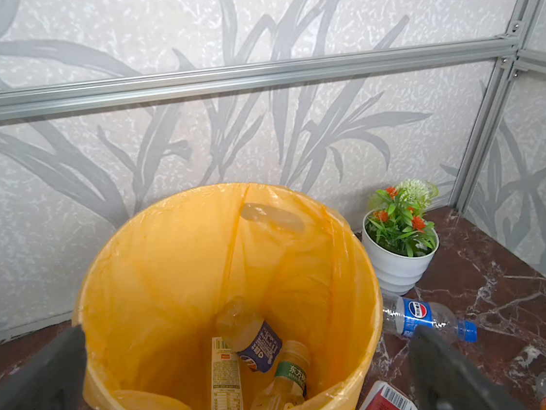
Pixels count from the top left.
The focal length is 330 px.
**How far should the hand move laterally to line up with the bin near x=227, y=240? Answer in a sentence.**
To be in line with the bin near x=227, y=240, the fingertips should slide 2.2 cm to the left.

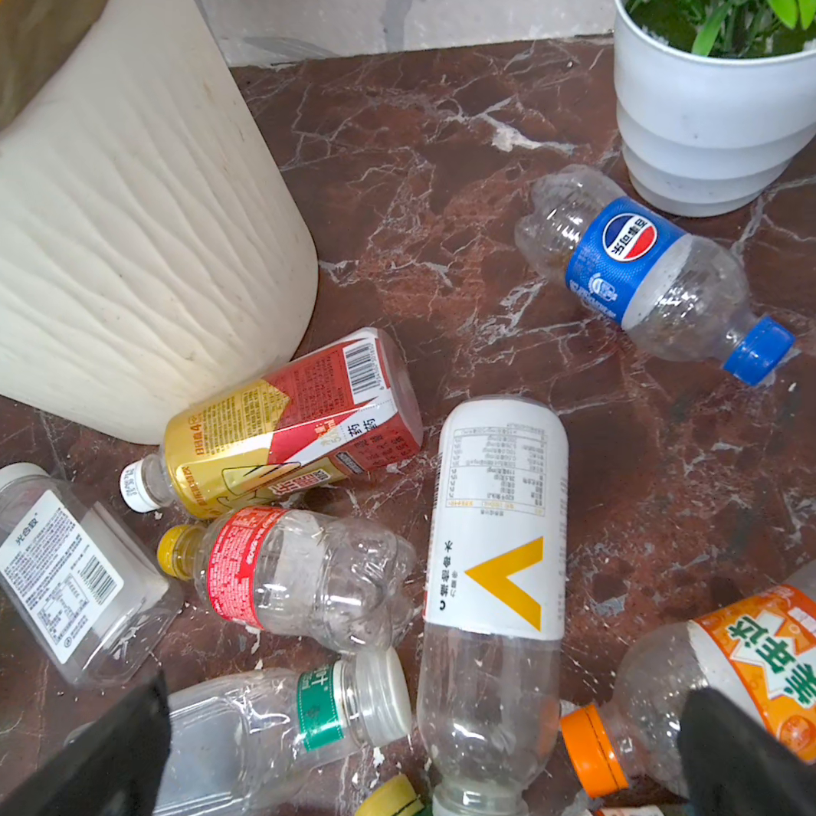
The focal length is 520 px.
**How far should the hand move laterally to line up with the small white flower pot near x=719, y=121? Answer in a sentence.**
To be in line with the small white flower pot near x=719, y=121, the fingertips should slide 15.3 cm to the right.

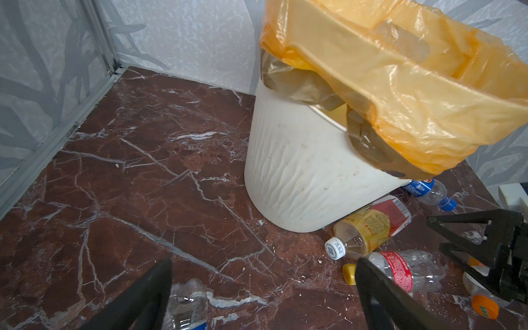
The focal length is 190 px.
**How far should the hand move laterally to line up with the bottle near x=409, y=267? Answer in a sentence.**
To be in line with the bottle near x=409, y=267, the fingertips should slide 24.4 cm to the right.

